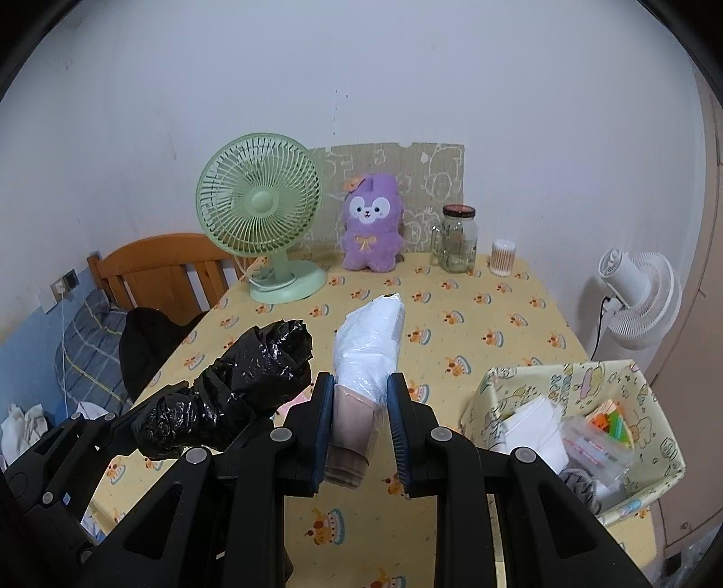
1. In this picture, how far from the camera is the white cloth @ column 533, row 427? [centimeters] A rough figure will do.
19 cm
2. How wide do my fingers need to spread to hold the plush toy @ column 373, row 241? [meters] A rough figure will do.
0.12 m
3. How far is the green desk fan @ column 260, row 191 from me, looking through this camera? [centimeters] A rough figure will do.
39 cm
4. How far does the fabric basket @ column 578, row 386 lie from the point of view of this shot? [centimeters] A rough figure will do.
21 cm
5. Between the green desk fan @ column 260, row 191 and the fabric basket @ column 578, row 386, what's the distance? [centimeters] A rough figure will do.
49 cm
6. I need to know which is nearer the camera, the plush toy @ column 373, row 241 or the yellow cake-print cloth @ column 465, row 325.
the yellow cake-print cloth
